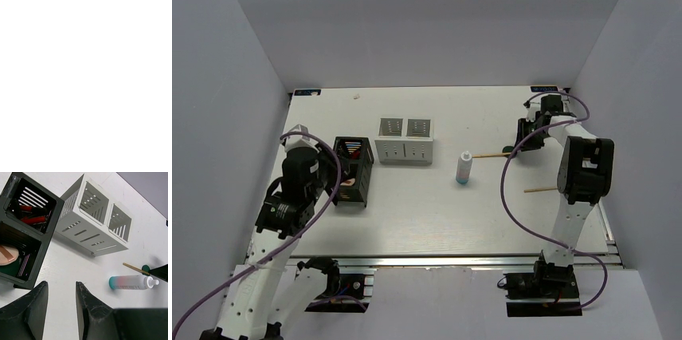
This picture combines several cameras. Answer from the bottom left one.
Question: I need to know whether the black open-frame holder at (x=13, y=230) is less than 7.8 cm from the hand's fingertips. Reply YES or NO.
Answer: NO.

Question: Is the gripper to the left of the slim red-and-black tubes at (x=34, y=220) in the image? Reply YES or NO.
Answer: NO.

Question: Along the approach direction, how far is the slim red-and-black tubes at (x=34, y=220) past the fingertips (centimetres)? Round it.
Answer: 17 cm or so.

